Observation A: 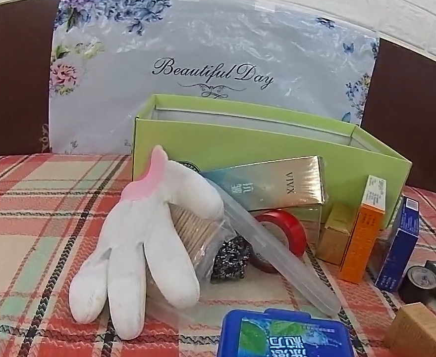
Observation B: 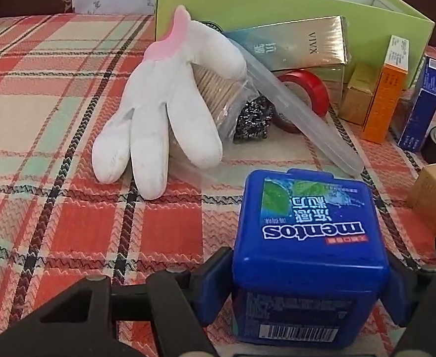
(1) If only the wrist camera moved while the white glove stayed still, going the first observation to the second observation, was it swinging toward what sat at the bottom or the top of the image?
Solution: The bottom.
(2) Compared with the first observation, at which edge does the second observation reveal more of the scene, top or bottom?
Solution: Bottom.
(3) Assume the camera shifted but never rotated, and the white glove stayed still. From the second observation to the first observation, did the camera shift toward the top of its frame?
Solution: Yes.
